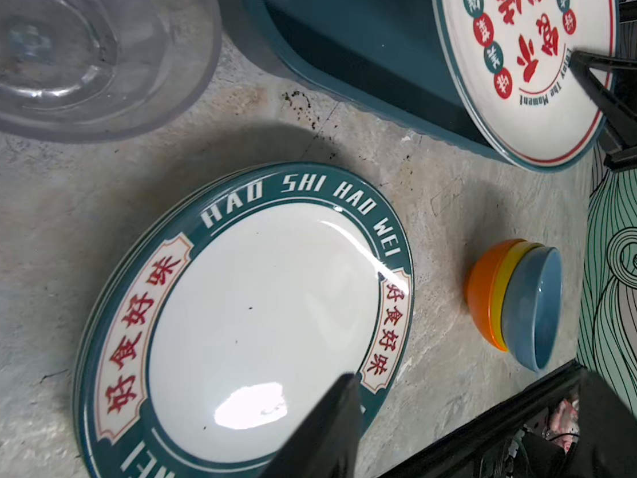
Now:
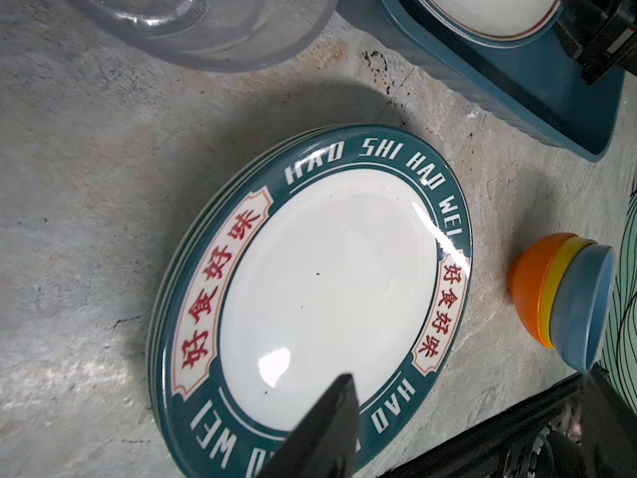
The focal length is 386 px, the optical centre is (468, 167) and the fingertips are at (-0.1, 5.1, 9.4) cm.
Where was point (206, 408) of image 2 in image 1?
[138, 449]
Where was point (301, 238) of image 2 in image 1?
[228, 276]
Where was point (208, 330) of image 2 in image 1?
[134, 374]
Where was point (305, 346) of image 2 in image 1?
[243, 378]
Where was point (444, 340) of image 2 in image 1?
[392, 357]
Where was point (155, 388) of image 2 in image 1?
[79, 435]
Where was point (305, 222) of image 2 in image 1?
[231, 261]
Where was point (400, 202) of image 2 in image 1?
[332, 231]
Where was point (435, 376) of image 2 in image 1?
[386, 392]
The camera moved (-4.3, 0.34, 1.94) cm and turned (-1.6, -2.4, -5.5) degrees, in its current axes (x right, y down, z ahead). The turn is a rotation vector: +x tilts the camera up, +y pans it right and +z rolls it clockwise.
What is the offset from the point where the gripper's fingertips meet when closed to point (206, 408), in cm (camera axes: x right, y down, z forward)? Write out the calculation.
Match in image 1: (138, 449)
Lens distortion: small
Without the rotation = (138, 449) rotated by (1.6, 2.4, 5.5) degrees = (147, 393)
Parallax in x = 147 - 206 = -59 px
Pixels from centre = 147 - 468 = -321 px
Depth = (focal length × move right - pixels from centre × move ahead) / parallax = (386 × (-4.3) - (-321) × 1.94) / (-59) = (-1659.8 - (-622.74)) / (-59) = -1037.06 / (-59) = 17.6 cm
Right of the camera ≈ -12.0 cm
Down from the camera ≈ 10.3 cm
Offset = (right, down, depth) - fingertips = (-12.0, 10.3, 17.6) - (-0.1, 5.1, 9.4) = (-11.9, 5.2, 8.2) cm
Would the fingertips close on that exact spot? no
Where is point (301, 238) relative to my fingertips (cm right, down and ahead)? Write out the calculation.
Match in image 1: (228, 276)
Lens distortion: small
Without the rotation = (228, 276) rotated by (1.6, 2.4, 5.5) degrees = (243, 240)
Parallax in x = 243 - 301 = -58 px
Pixels from centre = 243 - 468 = -225 px
Depth = (focal length × move right - pixels from centre × move ahead) / parallax = (386 × (-4.3) - (-225) × 1.94) / (-58) = (-1659.8 - (-436.5)) / (-58) = -1223.3 / (-58) = 21.1 cm
Right of the camera ≈ -9.1 cm
Down from the camera ≈ 3.6 cm
Offset = (right, down, depth) - fingertips = (-9.1, 3.6, 21.1) - (-0.1, 5.1, 9.4) = (-9.0, -1.5, 11.7) cm
Would the fingertips close on that exact spot? no
